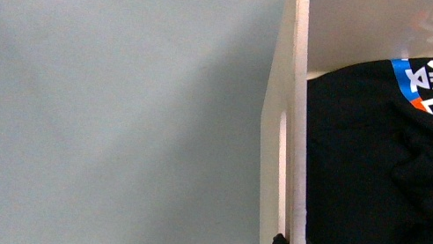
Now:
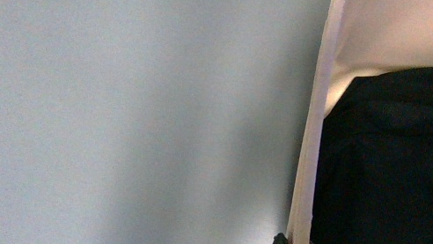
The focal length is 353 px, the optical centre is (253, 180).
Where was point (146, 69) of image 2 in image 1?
[78, 134]
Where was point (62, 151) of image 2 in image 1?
[6, 236]
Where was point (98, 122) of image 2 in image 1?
[39, 196]
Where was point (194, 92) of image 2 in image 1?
[130, 144]
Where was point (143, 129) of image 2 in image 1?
[88, 192]
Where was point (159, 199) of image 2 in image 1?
out of view
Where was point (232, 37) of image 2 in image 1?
[156, 86]
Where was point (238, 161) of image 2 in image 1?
[190, 199]
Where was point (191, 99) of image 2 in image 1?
[129, 152]
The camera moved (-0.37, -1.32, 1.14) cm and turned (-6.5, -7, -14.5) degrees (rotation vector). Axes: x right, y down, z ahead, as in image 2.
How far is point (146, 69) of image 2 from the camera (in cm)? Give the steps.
Match in image 1: (78, 134)
Lens distortion: small
Corrected for the turn = (78, 134) rotated by (6.5, 7, 14.5) degrees = (146, 60)
Parallax in y = 60 - 69 = -9 px, too small to triangulate
Estimated depth ≈ 34.5 cm
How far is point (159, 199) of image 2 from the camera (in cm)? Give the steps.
Match in image 1: out of view, so can't triangulate
Estimated depth ≈ 34.4 cm
